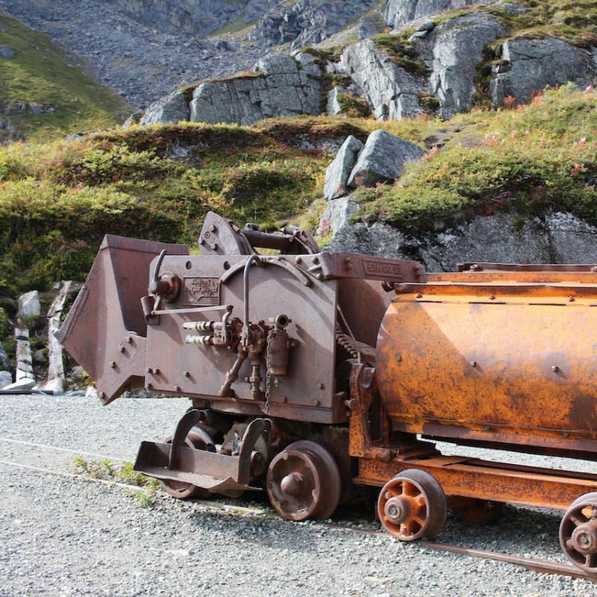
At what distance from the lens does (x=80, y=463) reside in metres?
7.45

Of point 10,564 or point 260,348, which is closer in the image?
point 10,564

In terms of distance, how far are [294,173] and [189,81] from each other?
163ft

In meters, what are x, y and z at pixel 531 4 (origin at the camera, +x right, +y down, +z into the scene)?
(10.49, -13.24, 33.38)

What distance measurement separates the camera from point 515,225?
14586 mm

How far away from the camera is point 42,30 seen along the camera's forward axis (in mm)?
76062

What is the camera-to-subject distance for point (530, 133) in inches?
778

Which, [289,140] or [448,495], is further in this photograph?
[289,140]

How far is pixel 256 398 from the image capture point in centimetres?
589

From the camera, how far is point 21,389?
14016mm

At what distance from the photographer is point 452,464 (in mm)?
5316

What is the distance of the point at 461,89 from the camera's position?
2811 centimetres

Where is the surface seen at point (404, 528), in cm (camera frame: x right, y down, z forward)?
(73, 157, 506)

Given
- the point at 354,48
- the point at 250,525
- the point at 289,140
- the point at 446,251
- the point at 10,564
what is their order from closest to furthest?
the point at 10,564 → the point at 250,525 → the point at 446,251 → the point at 289,140 → the point at 354,48

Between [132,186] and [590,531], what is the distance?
18.0m

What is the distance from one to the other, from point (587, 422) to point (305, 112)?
1085 inches

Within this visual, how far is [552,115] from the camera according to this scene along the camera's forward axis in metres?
20.3

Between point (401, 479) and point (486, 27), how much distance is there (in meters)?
28.6

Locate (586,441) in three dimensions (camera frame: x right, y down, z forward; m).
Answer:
(1.82, 0.90, 4.70)

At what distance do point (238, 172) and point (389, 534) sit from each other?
56.1 feet

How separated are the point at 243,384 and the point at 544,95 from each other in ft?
70.4

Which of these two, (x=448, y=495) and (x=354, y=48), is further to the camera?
(x=354, y=48)

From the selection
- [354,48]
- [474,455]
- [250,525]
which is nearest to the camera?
[250,525]
